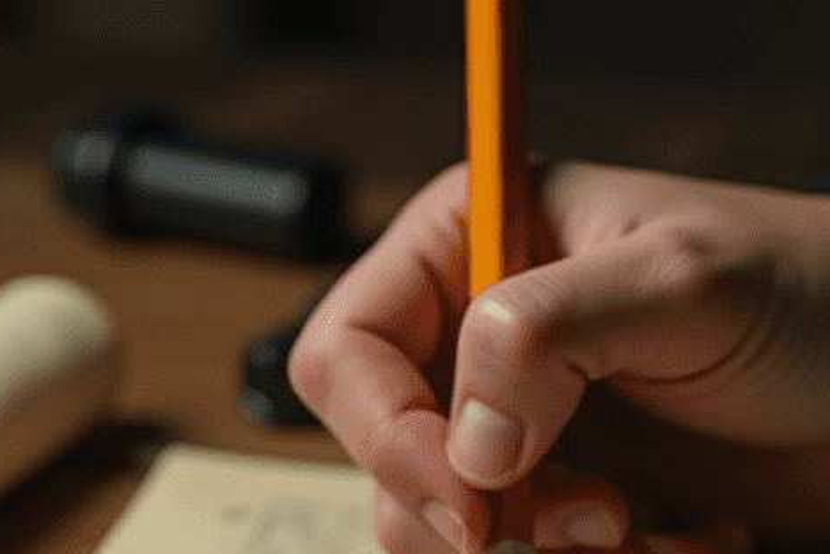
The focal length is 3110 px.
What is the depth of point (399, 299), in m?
0.606
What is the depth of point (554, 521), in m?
0.583
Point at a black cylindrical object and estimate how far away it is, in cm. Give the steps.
Position in the image: (197, 189)
Edge pixels: (52, 153), (343, 221)
Apparent size = √((343 − 52)² + (221 − 153)²) = 299 px
True size ≈ 7.6 cm
Depth = focal length × true size ÷ apparent size = 3110 × 7.6 ÷ 299 = 79.1 cm
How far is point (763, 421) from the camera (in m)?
0.610
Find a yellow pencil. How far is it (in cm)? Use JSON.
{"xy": [499, 82], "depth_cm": 58.0}
